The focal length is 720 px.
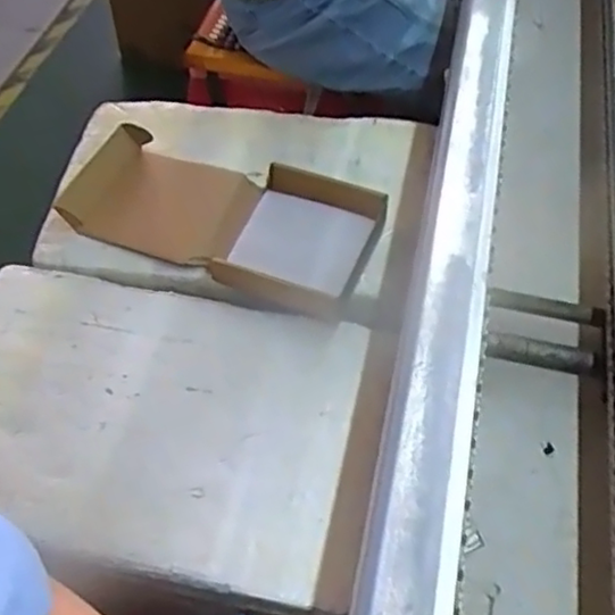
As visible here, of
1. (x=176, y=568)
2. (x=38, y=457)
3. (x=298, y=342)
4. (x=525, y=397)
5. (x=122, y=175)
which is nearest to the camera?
(x=525, y=397)

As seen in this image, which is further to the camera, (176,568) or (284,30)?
(284,30)

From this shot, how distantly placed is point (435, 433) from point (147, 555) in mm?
325

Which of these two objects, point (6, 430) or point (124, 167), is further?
point (124, 167)

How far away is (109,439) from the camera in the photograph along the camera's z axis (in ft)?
2.271

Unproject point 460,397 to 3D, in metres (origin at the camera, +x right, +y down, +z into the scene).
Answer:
(0.090, 0.053, 0.428)

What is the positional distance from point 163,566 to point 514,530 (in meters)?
0.294

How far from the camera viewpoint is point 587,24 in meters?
0.817

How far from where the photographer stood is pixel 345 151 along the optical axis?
903 mm

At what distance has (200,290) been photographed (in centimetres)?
79.5

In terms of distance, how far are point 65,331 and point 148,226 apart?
199 millimetres

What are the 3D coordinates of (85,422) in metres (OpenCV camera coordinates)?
(-0.216, 0.112, 0.697)

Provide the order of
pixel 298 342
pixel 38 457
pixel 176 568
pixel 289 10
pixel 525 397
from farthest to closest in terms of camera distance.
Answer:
1. pixel 289 10
2. pixel 298 342
3. pixel 38 457
4. pixel 176 568
5. pixel 525 397

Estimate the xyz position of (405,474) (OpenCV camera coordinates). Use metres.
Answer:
(0.054, 0.092, 0.404)

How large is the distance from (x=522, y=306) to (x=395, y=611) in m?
0.300

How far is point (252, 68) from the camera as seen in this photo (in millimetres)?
1143

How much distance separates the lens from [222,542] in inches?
24.58

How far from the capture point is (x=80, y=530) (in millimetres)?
630

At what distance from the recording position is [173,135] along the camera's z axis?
0.926 metres

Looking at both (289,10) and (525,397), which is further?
(289,10)

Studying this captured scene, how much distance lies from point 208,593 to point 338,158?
53.1 centimetres

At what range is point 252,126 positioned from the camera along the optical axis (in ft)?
3.111

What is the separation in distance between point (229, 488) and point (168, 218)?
1.244 feet
